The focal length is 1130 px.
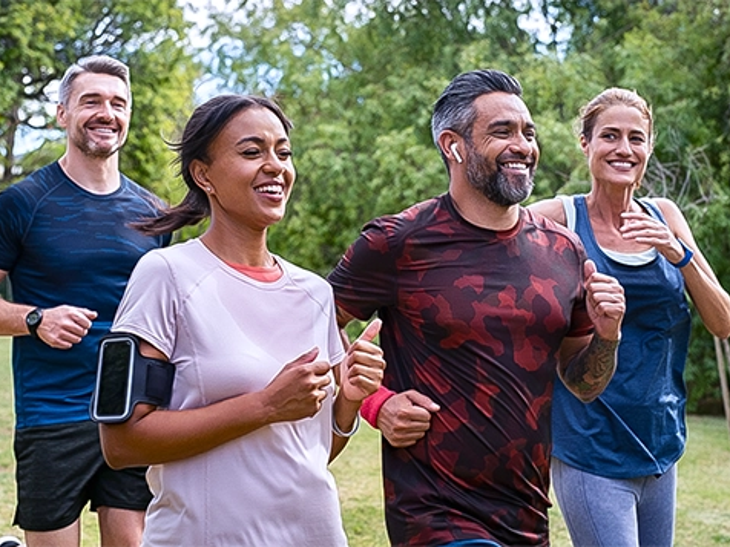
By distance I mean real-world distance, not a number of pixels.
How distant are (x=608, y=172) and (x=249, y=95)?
1510 millimetres

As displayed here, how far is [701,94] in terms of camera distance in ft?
51.0

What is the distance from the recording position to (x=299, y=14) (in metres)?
20.8

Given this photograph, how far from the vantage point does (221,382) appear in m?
2.49

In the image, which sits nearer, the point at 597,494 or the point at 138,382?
the point at 138,382

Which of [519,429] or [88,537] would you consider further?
[88,537]

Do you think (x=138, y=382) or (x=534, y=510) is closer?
(x=138, y=382)

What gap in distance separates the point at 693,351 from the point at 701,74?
3876 millimetres

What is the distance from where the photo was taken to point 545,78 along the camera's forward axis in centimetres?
1549

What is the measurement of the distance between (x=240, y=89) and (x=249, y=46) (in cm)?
111

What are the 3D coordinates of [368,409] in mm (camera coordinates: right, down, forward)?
(10, 368, 3043)

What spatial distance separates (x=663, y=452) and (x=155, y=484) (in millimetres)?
1868

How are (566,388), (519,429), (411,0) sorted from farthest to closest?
(411,0), (566,388), (519,429)

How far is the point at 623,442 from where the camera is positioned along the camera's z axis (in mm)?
3691

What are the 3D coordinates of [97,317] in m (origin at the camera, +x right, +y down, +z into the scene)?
(-0.98, 0.16, 4.12)

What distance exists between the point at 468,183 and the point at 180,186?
3.12 ft

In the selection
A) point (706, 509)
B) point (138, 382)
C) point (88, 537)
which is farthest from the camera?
point (706, 509)

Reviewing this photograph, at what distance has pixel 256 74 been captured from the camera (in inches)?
799

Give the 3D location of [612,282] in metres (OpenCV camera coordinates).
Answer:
(0.66, 0.02, 3.02)

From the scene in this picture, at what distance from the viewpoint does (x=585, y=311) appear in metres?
3.18

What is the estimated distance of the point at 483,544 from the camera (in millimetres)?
2859

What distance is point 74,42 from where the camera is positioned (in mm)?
31374

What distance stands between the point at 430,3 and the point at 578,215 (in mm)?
15838
